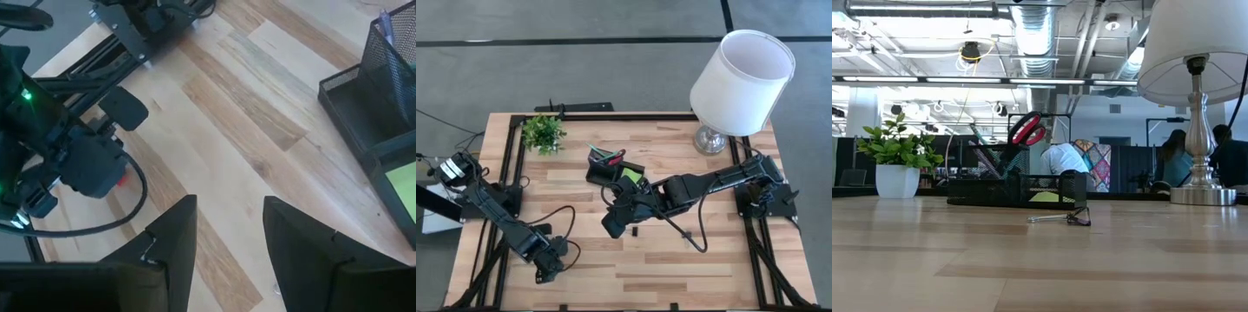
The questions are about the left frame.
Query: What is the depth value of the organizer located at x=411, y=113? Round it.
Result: 28 centimeters
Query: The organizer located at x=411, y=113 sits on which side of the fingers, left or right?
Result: Right
